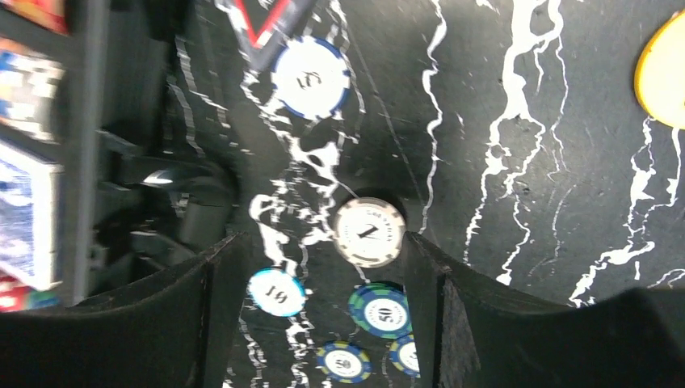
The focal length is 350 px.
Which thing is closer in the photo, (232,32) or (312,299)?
(232,32)

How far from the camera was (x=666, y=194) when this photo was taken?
0.161 meters

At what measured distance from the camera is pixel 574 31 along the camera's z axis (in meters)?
0.144

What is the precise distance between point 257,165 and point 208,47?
68mm

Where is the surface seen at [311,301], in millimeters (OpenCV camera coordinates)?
(-22, 72, 242)

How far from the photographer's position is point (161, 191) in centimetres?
22.9

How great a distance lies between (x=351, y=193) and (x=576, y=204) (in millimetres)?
114

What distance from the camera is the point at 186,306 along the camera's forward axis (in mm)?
87

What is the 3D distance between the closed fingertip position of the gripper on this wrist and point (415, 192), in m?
0.066

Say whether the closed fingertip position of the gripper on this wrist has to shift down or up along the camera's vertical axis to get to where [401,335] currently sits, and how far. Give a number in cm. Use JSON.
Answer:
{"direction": "down", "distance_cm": 7.2}

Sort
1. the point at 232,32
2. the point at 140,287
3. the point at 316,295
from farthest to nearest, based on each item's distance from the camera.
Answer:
the point at 316,295 → the point at 232,32 → the point at 140,287

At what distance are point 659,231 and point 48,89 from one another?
0.285 m

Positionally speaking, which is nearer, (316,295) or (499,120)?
(499,120)

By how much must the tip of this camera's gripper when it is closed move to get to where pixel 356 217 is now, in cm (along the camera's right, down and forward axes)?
(1.5, -0.6, 4.5)

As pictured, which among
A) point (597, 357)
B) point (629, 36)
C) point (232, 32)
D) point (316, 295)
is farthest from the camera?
point (316, 295)

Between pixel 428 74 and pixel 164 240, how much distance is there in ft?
0.585

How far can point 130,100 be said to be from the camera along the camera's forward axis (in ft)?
0.557

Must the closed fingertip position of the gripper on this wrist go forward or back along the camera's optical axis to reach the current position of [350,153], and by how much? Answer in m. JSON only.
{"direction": "forward", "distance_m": 0.041}

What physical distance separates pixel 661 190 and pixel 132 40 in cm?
25.0

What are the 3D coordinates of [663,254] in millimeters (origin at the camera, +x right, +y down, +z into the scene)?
(159, 28, 172)

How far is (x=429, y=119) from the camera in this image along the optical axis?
173 millimetres

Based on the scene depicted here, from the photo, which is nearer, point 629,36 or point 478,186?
point 629,36

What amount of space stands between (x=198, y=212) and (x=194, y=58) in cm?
8.6

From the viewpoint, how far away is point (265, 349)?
0.275m

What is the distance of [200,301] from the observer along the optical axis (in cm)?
9.6

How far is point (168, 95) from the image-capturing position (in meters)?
0.202

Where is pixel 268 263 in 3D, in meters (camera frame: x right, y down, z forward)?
(-0.050, 0.045, 0.237)
